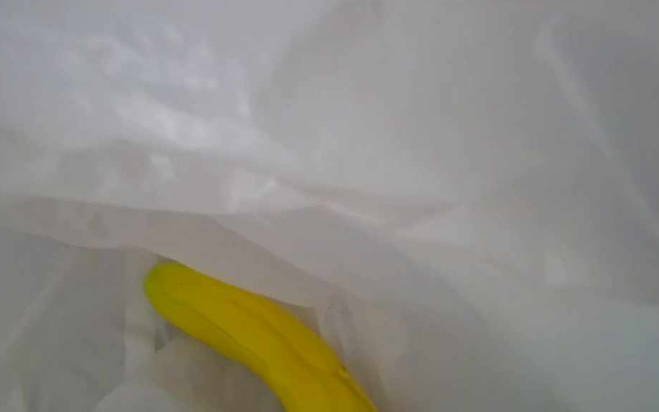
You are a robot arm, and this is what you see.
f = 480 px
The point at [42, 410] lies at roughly 20.9 centimetres from the camera.
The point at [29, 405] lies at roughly 21.0 centimetres from the camera.
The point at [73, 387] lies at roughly 21.0 centimetres from the camera.
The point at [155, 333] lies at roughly 20.5 centimetres from the camera.
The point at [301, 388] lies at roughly 16.9 centimetres from the camera.
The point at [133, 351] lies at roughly 20.8 centimetres from the camera.
